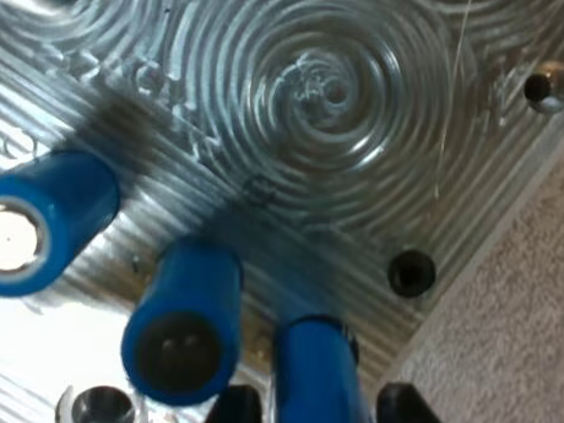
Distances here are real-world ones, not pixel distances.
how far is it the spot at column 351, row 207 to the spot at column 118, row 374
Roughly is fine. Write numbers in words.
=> Sixty-one millimetres
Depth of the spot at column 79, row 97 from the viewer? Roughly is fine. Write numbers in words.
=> One hundred forty-nine millimetres
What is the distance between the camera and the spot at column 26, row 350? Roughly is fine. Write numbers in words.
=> One hundred fifty-eight millimetres
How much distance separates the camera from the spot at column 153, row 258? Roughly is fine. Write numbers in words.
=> One hundred fifty-six millimetres
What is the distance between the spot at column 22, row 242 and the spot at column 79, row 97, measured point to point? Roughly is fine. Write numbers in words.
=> Forty-eight millimetres
